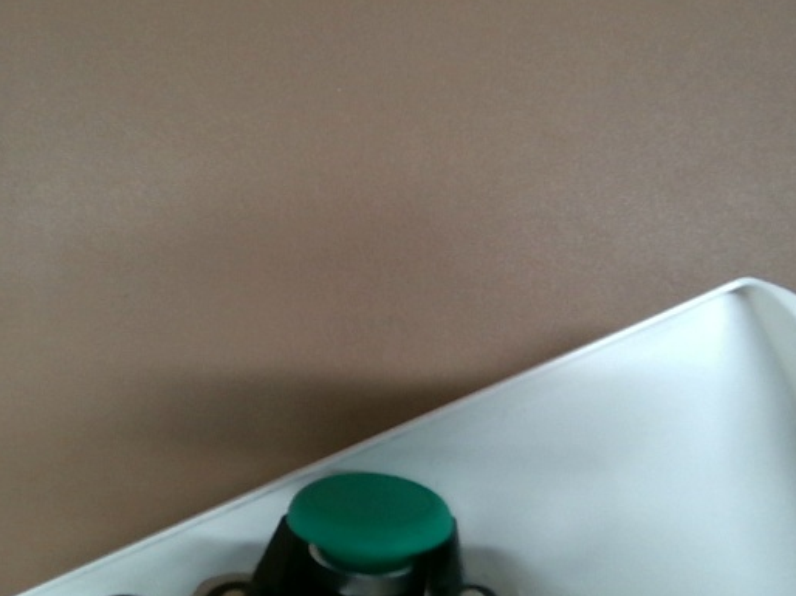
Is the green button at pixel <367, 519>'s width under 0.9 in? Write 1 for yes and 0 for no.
0

